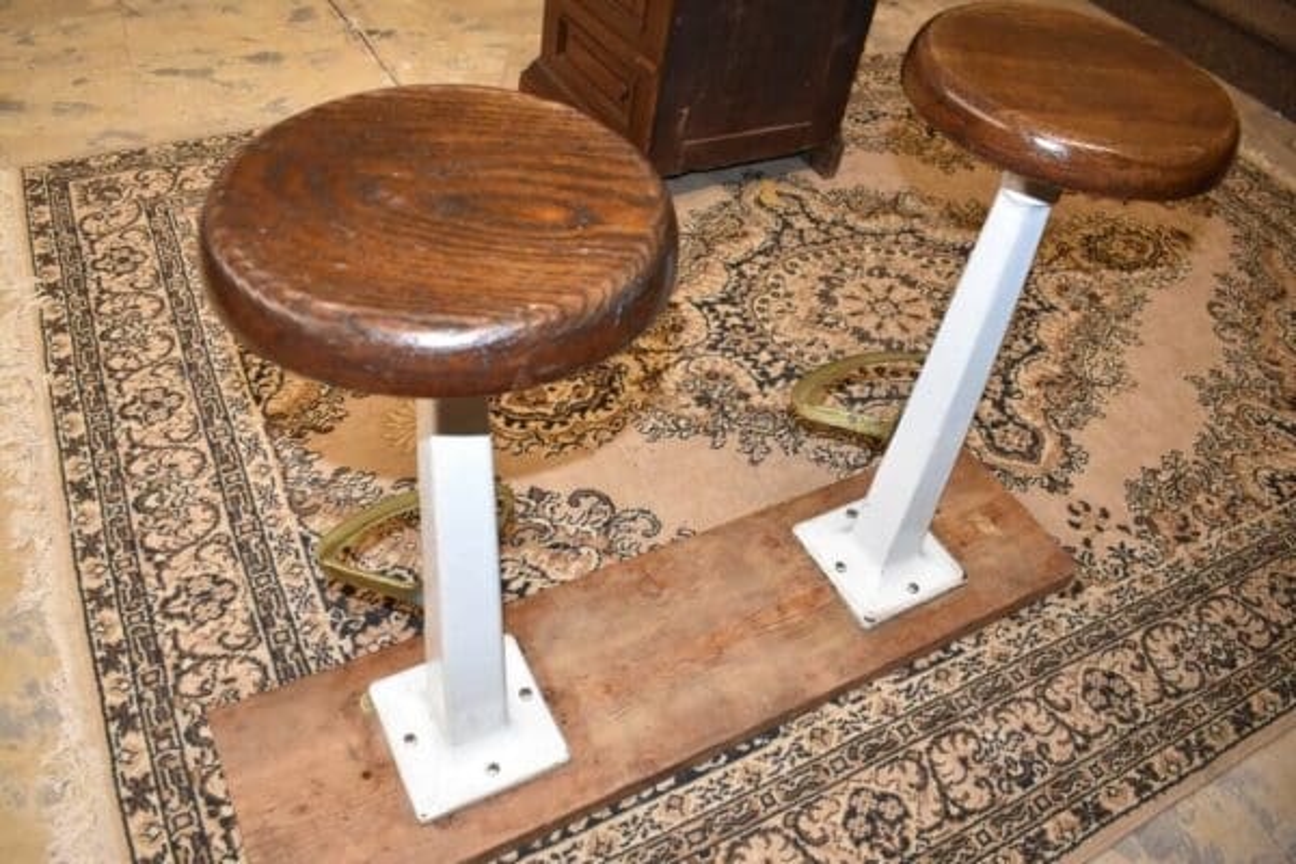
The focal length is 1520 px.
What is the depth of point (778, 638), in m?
1.747
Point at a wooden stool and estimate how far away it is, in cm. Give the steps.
Pixel: (448, 327)
Edge pixels: (428, 87), (474, 800)
Size in pixels = √((474 − 428)² + (800 − 87)²) = 714 px
Real size ≈ 55.0 cm
Distance = focal length × real size ÷ size in pixels = 1520 × 55.0 ÷ 714 = 117.1 cm
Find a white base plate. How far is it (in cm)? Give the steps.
Pixel: (471, 759)
Edge pixels: (387, 744), (560, 735)
Size in pixels = √((560 − 387)² + (744 − 735)²) = 173 px
Real size ≈ 17.9 cm
Distance = focal length × real size ÷ size in pixels = 1520 × 17.9 ÷ 173 = 157.3 cm
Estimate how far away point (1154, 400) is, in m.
2.235
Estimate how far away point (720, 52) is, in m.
2.283
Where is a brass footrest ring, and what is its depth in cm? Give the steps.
Pixel: (370, 523)
Edge pixels: (320, 567), (513, 500)
Size in pixels = √((513 − 320)² + (567 − 500)²) = 204 px
Real size ≈ 22.9 cm
Distance = focal length × real size ÷ size in pixels = 1520 × 22.9 ÷ 204 = 170.6 cm
